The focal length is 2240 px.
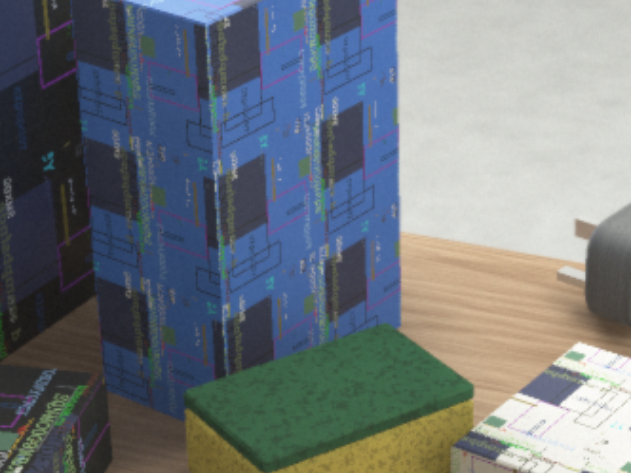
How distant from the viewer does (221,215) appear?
2.553 feet

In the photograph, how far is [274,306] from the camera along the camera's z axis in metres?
0.818

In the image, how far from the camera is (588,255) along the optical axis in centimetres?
87.4

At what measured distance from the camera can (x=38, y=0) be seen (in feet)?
2.777

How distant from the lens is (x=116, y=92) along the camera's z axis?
78.5cm
